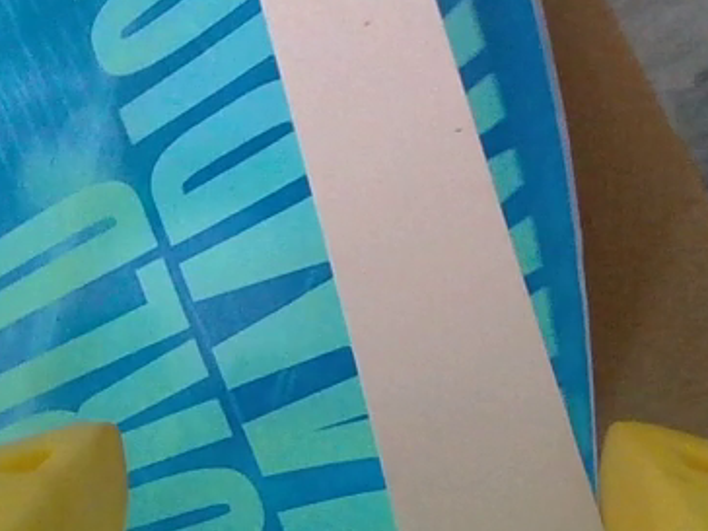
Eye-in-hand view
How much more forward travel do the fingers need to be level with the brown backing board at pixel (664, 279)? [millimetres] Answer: About 52 millimetres.
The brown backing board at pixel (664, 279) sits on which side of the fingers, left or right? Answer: Right.
